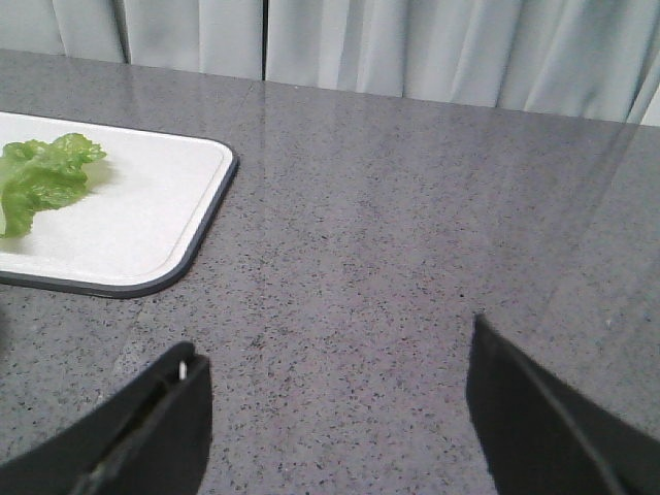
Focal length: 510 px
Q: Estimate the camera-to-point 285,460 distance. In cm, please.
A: 28.1 centimeters
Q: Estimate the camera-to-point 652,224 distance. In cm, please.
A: 51.8 centimeters
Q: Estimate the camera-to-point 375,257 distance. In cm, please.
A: 43.2 centimeters
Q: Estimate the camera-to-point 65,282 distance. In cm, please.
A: 36.4 centimeters
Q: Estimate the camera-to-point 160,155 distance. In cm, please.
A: 52.3 centimeters
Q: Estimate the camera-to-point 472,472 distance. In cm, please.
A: 28.6 centimeters
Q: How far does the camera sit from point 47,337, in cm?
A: 33.3 centimeters
